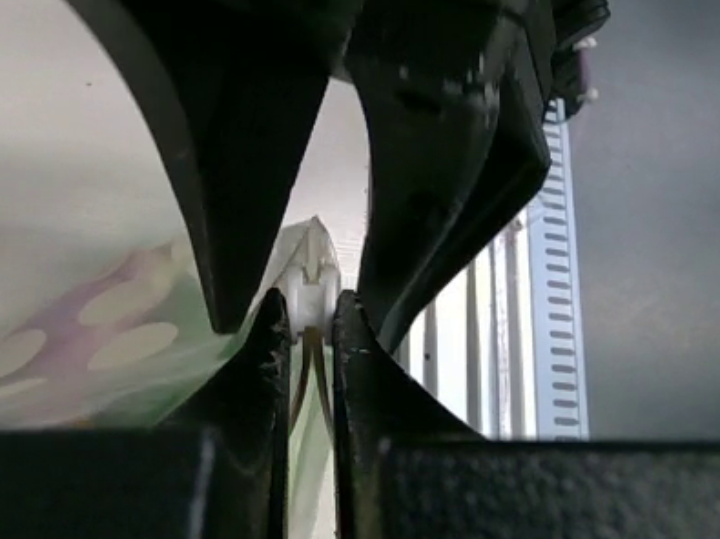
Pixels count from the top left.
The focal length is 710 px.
pixel (394, 22) or pixel (117, 150) farther away: pixel (117, 150)
nearest to cam (pixel (658, 448)|pixel (126, 135)): pixel (658, 448)
nearer item, pixel (405, 68) vs pixel (59, 10): pixel (405, 68)
camera-to-pixel (2, 233) distance: 36 centimeters
